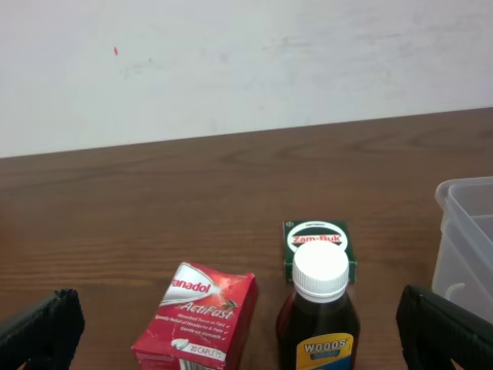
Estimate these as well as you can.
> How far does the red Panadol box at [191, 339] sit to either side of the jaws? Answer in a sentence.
In the left-right direction, the red Panadol box at [191, 339] is displaced from the claw by 28 mm left.
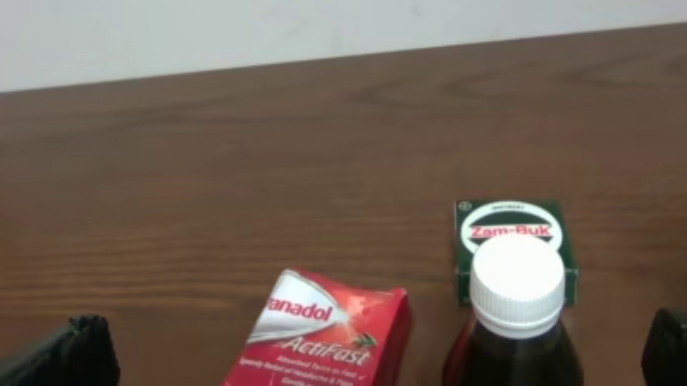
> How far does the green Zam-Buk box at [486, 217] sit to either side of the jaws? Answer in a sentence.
In the left-right direction, the green Zam-Buk box at [486, 217] is displaced from the claw by 71 mm right.
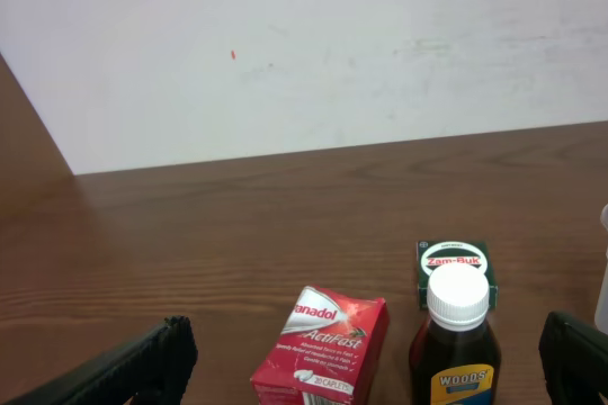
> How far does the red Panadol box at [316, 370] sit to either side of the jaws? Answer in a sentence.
In the left-right direction, the red Panadol box at [316, 370] is displaced from the claw by 26 mm left.
